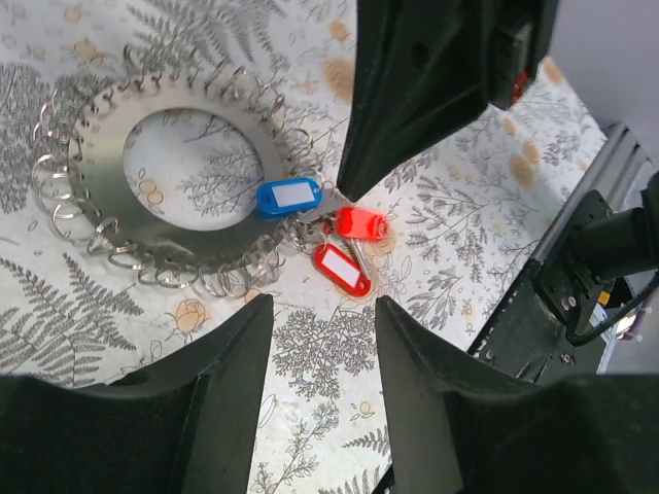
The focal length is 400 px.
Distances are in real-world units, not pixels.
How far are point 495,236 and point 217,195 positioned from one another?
0.855 ft

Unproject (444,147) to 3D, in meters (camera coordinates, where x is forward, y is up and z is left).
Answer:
(0.383, 0.100, -0.108)

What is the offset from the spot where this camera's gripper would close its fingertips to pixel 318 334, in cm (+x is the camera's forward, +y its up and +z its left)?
(11.2, -3.5, 0.5)

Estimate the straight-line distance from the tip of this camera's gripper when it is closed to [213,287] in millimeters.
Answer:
110

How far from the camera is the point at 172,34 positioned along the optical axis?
0.908 feet

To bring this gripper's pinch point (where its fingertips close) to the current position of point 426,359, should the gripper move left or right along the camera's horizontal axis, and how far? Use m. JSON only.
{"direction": "right", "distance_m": 0.024}

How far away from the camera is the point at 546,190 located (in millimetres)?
447

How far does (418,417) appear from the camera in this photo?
82 millimetres

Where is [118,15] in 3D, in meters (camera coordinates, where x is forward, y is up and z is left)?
(0.262, 0.156, 0.141)

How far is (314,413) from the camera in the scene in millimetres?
244

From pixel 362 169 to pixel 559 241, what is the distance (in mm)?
323

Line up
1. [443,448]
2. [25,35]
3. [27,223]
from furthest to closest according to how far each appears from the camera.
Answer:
[25,35] > [27,223] > [443,448]

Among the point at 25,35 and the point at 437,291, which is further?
the point at 437,291

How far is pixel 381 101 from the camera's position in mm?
166

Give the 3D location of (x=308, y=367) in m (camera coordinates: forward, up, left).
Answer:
(0.251, -0.072, 0.015)

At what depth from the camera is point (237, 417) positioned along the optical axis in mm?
96

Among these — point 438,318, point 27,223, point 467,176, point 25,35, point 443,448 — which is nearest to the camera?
point 443,448

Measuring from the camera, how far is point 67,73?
0.234 m

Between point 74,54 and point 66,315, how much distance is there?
0.159 m

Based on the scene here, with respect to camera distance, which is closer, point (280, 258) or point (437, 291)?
point (280, 258)

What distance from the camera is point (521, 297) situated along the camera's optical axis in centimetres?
36.7

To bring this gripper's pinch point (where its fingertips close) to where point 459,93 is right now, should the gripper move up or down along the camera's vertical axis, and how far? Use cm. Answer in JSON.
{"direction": "up", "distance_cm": 8.8}

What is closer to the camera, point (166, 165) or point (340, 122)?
point (166, 165)

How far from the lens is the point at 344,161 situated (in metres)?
0.194

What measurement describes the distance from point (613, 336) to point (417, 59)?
41.2 cm

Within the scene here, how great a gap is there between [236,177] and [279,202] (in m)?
0.034

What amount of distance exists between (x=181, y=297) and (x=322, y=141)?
16.1 centimetres
